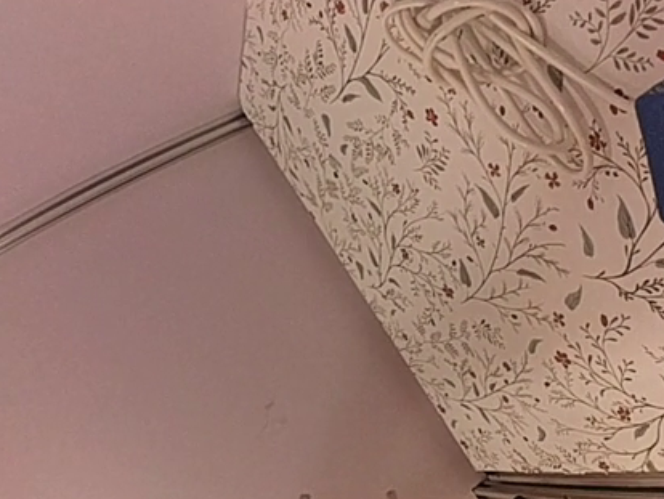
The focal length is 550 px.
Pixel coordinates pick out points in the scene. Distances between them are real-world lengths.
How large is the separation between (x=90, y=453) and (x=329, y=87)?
0.600 metres

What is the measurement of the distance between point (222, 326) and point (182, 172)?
271 millimetres

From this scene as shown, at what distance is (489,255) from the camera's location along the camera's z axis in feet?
1.629

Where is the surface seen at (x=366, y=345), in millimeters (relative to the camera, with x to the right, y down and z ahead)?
(53, 149, 840)

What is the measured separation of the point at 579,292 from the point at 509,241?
0.267 feet

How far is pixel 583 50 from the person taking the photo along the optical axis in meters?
0.303

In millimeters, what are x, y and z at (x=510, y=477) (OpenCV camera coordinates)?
(243, 307, 673)

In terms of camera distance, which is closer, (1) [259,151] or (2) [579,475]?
(2) [579,475]

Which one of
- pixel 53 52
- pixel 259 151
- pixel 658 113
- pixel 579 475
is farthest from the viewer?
pixel 259 151

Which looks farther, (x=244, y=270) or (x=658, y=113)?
(x=244, y=270)

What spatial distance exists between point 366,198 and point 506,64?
31.4cm

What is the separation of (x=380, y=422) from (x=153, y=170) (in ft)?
1.793

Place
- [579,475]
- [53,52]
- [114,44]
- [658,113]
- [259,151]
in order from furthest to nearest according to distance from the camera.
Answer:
1. [259,151]
2. [114,44]
3. [53,52]
4. [579,475]
5. [658,113]

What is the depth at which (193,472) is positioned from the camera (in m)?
0.727

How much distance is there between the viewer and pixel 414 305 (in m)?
0.684

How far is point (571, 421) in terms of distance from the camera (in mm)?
490

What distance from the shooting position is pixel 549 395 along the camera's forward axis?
50.6 cm

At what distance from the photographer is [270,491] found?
0.738 m

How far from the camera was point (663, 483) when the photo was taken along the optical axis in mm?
395

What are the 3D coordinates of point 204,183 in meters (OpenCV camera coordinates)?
(-0.211, -0.110, 0.891)

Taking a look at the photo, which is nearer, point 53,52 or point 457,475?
point 53,52

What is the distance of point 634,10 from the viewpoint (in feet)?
0.840

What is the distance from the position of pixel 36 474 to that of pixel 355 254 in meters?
0.576
